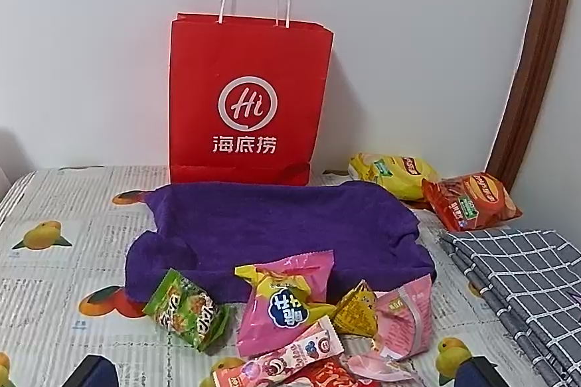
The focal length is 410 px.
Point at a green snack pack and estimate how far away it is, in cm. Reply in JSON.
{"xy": [178, 305], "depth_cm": 37.6}
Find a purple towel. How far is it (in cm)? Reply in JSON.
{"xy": [211, 227], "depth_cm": 55.4}
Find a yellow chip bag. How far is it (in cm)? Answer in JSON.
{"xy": [354, 314], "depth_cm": 40.7}
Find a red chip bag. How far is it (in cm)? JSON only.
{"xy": [465, 203], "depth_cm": 63.8}
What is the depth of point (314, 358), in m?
0.362
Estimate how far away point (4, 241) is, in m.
0.468
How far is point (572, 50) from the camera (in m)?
0.596
